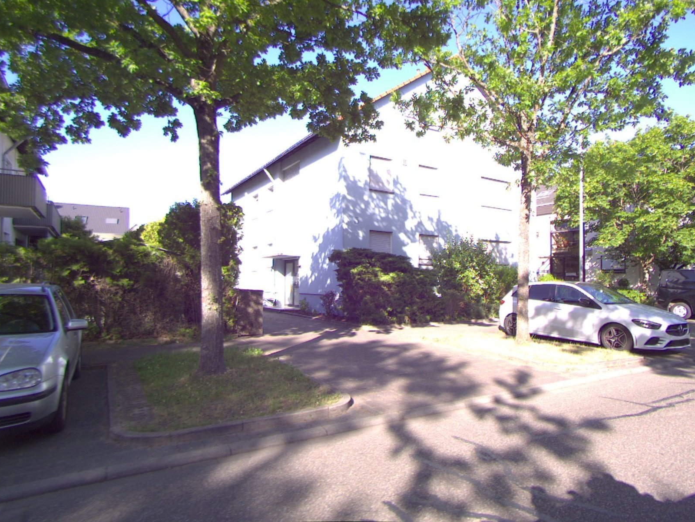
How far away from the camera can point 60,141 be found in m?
8.47

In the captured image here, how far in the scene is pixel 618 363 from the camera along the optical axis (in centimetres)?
794

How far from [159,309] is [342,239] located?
7321 mm

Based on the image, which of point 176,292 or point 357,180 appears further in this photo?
point 357,180

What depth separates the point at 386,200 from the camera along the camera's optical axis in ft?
54.4

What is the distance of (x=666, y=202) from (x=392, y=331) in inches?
543

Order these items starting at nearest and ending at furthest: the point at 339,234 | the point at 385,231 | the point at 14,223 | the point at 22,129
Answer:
1. the point at 22,129
2. the point at 339,234
3. the point at 385,231
4. the point at 14,223

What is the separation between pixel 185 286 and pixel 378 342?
4.68m

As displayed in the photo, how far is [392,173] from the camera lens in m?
16.8

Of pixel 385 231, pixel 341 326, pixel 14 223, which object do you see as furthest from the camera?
pixel 14 223

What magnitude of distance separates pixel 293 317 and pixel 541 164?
31.1 ft

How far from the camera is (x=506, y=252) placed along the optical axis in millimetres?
20274

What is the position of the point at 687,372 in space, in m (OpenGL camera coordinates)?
(5.83, -1.83, -7.26)

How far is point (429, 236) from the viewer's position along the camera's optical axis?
17.8 m

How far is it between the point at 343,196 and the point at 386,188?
6.80 feet

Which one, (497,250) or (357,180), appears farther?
(497,250)

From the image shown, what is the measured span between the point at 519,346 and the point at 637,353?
2.25 m

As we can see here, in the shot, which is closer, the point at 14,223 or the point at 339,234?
the point at 339,234

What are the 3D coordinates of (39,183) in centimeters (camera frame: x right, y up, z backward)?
(-1115, 270, -1561)

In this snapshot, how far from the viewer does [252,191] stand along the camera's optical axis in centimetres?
2383

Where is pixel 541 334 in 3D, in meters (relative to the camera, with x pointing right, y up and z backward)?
(5.37, -1.94, -11.72)

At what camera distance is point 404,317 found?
1329cm

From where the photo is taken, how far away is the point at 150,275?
9.86m
